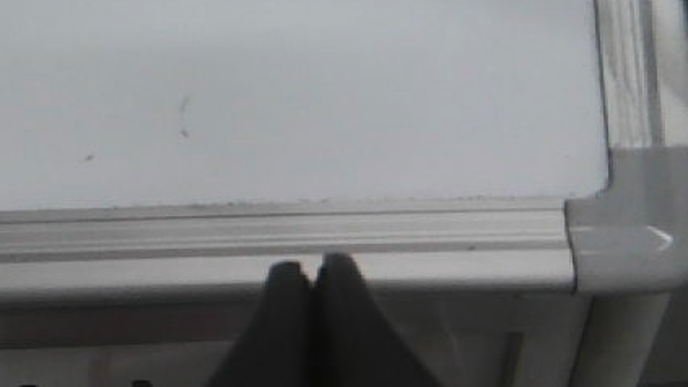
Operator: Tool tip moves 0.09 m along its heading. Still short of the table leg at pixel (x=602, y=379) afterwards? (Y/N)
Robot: Y.
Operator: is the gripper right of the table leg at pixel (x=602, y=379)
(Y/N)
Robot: N.
